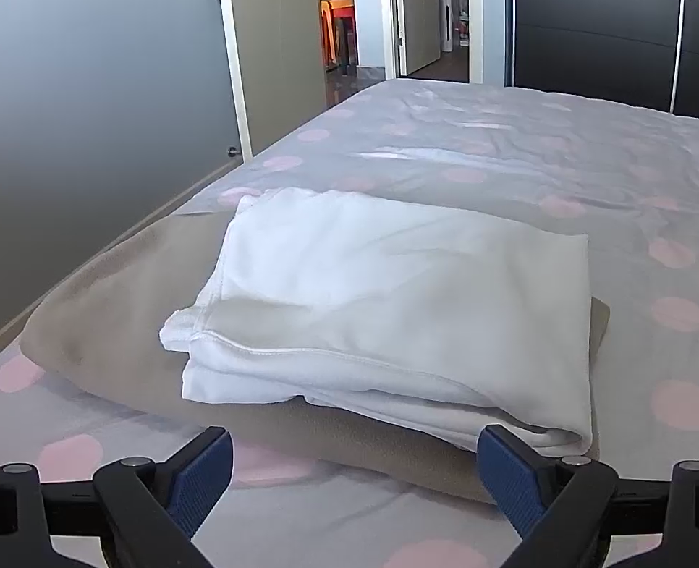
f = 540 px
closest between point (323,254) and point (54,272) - point (323,254)
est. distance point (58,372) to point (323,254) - 28 centimetres
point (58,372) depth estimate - 46 centimetres
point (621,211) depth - 73 centimetres
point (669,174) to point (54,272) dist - 164 centimetres
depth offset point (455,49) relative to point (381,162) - 321 centimetres
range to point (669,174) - 85 centimetres
